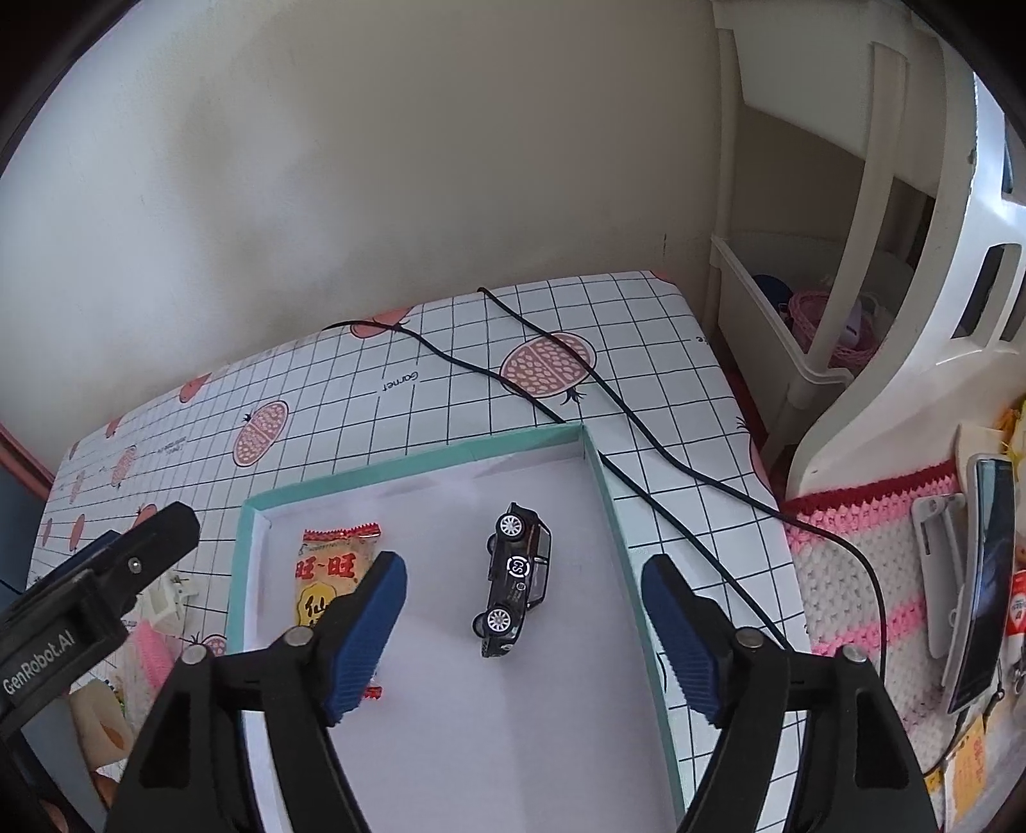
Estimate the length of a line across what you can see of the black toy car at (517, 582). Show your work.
Physical span ≈ 2.6 cm
Endpoints: (488, 577), (545, 588)
Apparent span = sqrt((545 - 488)^2 + (588 - 577)^2) = 58 px
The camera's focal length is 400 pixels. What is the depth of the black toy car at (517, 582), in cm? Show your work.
Distance from the camera = focal length * physical span / apparent span = 400 * 2.6 / 58 = 17.9 cm
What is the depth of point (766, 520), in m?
0.190
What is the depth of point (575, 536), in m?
0.205
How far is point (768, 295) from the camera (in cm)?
33.4
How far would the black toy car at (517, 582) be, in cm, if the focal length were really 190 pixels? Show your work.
Distance from the camera = focal length * physical span / apparent span = 190 * 2.6 / 58 = 8.5 cm
